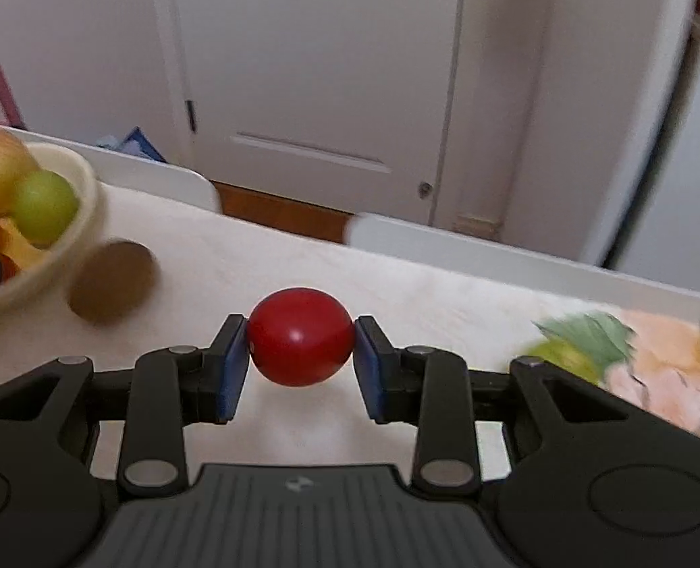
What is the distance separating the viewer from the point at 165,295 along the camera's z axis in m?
0.324

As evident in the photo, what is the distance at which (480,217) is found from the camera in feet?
4.588

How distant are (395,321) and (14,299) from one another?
25.9cm

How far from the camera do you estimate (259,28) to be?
3.821 feet

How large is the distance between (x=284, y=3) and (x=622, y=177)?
1.044 metres

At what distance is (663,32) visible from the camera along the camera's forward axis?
0.245 meters

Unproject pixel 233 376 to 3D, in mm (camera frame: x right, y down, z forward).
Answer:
(-25, 21, 109)

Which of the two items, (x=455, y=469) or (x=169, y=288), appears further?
(x=169, y=288)

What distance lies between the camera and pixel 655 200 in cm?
33.0

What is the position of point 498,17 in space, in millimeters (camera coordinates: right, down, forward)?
(344, -574, 968)

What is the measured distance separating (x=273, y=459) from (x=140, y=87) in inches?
51.69

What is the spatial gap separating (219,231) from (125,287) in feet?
0.304

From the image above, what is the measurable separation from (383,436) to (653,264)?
27.6 cm

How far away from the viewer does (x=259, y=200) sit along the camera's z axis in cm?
158.9

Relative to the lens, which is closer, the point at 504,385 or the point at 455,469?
the point at 455,469

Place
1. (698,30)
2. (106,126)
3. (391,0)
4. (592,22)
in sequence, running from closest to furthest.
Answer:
1. (698,30)
2. (592,22)
3. (391,0)
4. (106,126)

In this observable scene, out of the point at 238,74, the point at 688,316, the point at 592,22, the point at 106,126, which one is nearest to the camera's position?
the point at 688,316

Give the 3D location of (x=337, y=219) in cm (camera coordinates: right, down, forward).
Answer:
(-3.7, -19.8, 153.8)

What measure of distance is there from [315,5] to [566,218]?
88.8cm

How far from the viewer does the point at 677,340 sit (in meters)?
0.299

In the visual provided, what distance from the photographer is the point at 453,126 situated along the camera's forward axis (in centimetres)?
121.0

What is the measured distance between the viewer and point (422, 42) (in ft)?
3.514

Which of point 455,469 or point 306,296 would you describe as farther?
point 306,296
